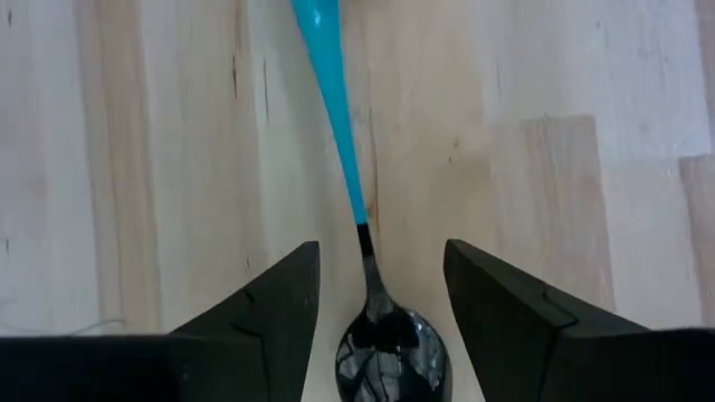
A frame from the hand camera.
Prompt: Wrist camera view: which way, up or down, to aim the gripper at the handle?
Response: up

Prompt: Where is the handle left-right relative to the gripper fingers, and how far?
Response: 2.5 cm to the left

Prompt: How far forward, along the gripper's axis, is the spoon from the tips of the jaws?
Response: 0.7 cm

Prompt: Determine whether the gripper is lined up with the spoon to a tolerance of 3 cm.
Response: no

